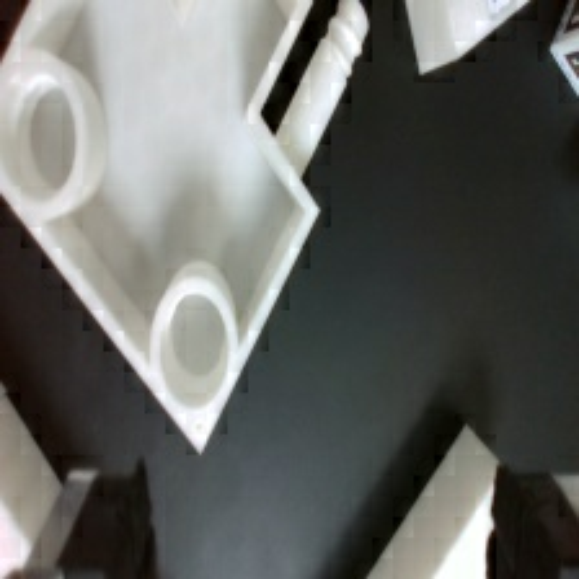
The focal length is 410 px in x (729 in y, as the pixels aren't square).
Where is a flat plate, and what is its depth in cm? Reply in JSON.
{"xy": [156, 208], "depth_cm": 17.4}
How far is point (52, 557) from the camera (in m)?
0.065
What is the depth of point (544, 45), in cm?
19.7
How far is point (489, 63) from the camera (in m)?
0.194
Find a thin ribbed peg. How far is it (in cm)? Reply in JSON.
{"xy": [316, 91], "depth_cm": 16.4}
